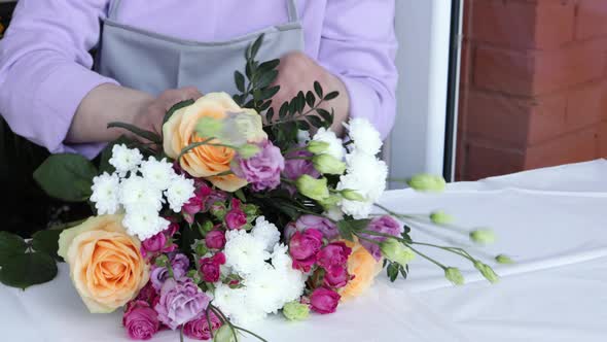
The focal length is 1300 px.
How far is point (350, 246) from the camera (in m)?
1.256
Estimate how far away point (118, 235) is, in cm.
118.0
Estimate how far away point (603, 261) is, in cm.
137.6
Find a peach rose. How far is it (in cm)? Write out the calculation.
Location: (206, 154)
Opposite edges: (197, 100), (219, 187)
Span in the image = √((219 − 197)² + (187 − 100)²) = 90 px
Physical span ≈ 8.0 cm
Distance from the camera = focal length × physical span ÷ span in the image = 1300 × 8.0 ÷ 90 = 115.6 cm
